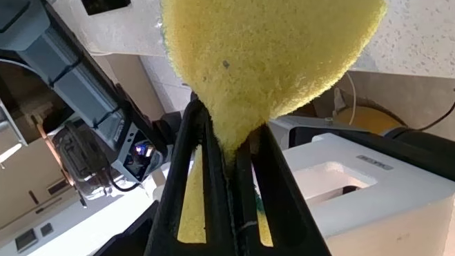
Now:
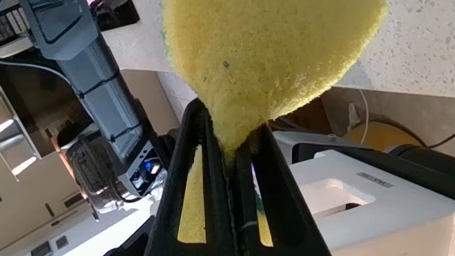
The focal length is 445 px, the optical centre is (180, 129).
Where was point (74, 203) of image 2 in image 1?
[58, 190]
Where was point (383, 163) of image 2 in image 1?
[382, 146]
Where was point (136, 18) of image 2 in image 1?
[127, 2]
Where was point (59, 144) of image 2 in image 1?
[45, 131]
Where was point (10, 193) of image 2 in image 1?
out of view
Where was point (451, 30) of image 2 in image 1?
out of view
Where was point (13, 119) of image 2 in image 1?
out of view
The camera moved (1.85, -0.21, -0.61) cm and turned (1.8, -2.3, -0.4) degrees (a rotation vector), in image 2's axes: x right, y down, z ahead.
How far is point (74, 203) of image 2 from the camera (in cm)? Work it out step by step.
In image 1: (58, 190)
Lens distortion: small
Without the rotation = (58, 190) rotated by (-1.8, 2.3, 0.4) degrees = (76, 203)
Disparity in x = 76 - 74 = 2 px, too small to triangulate
Depth ≈ 438.5 cm
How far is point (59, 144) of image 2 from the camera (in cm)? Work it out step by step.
In image 1: (45, 131)
Lens distortion: small
Without the rotation = (45, 131) rotated by (-1.8, 2.3, 0.4) degrees = (64, 144)
Disparity in x = 64 - 59 = 5 px, too small to triangulate
Depth ≈ 166.7 cm
